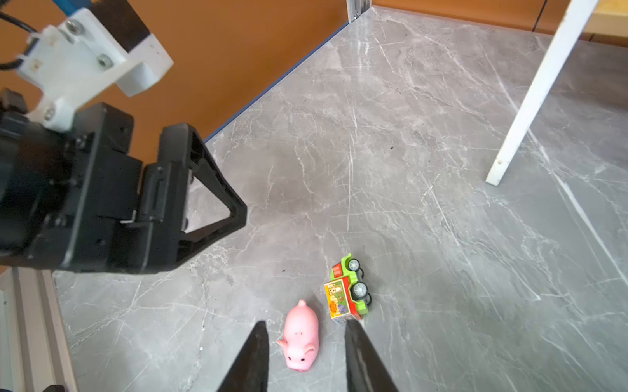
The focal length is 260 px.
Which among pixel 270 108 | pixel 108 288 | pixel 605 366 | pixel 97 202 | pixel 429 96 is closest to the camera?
pixel 97 202

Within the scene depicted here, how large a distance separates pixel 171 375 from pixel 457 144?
0.387 metres

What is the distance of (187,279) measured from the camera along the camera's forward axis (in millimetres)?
302

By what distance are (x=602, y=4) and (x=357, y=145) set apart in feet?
0.761

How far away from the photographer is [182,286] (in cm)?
29.9

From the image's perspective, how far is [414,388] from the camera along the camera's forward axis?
21.4 centimetres

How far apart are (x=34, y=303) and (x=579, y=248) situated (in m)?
0.604

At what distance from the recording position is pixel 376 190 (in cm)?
31.2

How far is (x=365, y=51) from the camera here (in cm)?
46.6

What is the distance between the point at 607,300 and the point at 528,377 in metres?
0.089

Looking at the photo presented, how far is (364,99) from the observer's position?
39.9cm

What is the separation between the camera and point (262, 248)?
302 mm

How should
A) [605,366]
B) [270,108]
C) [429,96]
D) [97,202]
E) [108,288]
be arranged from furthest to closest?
1. [270,108]
2. [429,96]
3. [108,288]
4. [605,366]
5. [97,202]

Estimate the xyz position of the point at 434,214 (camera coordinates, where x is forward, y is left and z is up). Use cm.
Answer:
(28.3, -12.7, -1.8)

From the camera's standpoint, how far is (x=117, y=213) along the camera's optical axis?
0.108 m

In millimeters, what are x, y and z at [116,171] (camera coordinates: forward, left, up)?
(109, 84, 10)

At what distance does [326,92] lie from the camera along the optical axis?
0.427m

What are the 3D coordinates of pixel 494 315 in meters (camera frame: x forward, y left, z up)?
(0.227, -0.150, -0.093)

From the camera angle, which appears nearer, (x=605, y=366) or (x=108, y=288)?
(x=605, y=366)

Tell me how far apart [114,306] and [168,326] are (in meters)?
0.083

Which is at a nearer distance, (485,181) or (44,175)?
(44,175)

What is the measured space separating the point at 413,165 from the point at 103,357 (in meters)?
0.395

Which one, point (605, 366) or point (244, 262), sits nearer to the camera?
point (605, 366)
